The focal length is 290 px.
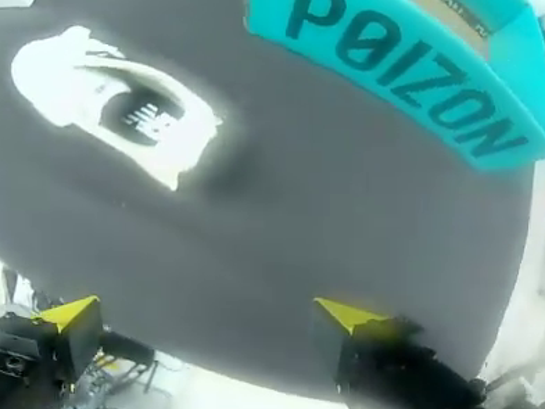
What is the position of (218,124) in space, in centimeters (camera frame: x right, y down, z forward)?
(-5.8, -8.9, 31.2)

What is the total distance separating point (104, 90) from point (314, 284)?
29.7cm

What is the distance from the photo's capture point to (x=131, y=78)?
223 millimetres

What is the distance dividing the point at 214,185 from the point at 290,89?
14.4 cm

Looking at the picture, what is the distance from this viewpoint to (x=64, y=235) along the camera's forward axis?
0.28 metres

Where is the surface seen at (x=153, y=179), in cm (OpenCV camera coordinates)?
(-12.9, -2.7, 30.0)

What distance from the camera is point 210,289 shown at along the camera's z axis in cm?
30.9

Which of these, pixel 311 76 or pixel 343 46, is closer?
pixel 343 46

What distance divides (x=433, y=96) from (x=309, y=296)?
26.8cm

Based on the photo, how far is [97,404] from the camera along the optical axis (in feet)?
2.26

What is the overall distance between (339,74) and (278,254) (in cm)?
23.0

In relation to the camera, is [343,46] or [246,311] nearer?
[343,46]

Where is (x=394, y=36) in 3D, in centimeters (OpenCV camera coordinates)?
(12.5, -15.4, 22.9)

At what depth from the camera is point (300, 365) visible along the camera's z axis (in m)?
0.33

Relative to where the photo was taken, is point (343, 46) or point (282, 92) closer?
point (343, 46)

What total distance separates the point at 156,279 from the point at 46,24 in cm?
40.6

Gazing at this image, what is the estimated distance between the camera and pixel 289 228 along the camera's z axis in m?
0.32

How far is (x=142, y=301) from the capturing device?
0.974ft

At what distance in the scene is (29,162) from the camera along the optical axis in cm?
27.3

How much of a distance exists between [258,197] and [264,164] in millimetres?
37

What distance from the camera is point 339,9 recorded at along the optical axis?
8.95 inches
